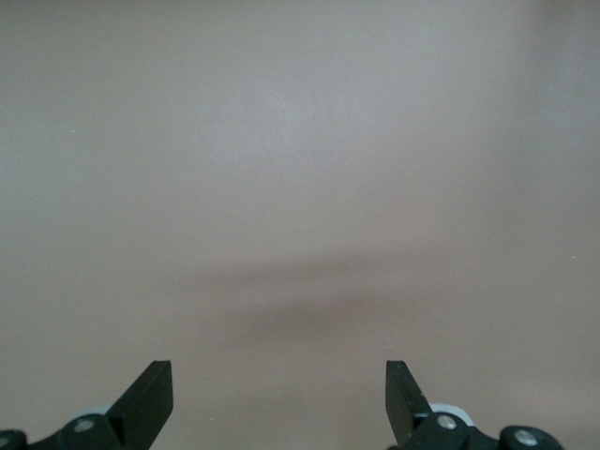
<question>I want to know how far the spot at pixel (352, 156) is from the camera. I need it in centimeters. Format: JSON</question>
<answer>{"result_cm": 58.1}</answer>
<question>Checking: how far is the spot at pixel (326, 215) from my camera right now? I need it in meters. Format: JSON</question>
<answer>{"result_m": 0.595}</answer>
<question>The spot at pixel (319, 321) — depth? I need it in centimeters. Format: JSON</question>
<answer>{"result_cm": 62.3}</answer>
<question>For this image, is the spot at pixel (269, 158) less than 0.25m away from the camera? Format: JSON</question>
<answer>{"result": false}</answer>
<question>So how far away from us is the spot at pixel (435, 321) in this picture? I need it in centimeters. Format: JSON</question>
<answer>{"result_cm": 62.6}</answer>
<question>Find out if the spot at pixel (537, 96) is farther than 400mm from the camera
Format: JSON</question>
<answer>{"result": true}</answer>
